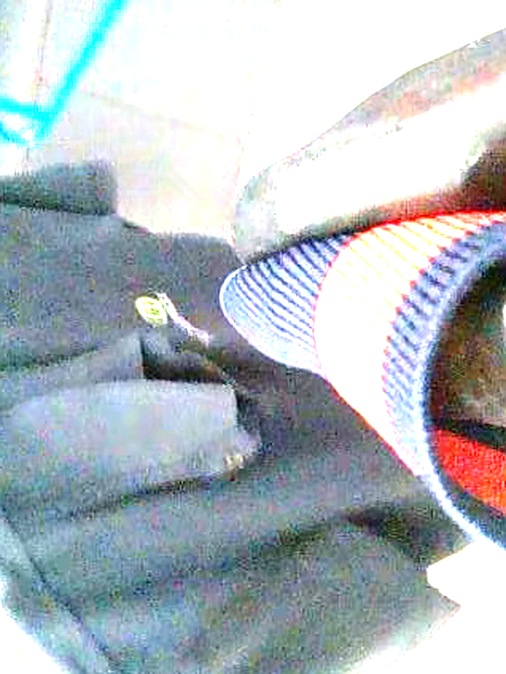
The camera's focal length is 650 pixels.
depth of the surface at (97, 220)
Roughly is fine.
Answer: 50 cm
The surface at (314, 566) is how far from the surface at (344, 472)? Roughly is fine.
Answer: 7 cm
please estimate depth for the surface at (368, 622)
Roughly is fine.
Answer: 41 cm
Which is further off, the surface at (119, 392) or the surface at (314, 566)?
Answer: The surface at (314, 566)
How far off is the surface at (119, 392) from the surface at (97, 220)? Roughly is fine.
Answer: 20 cm
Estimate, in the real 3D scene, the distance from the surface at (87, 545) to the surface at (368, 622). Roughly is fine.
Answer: 19 cm
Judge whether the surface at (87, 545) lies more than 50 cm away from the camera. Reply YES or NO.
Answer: NO
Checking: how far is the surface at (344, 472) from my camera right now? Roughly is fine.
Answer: 45 cm
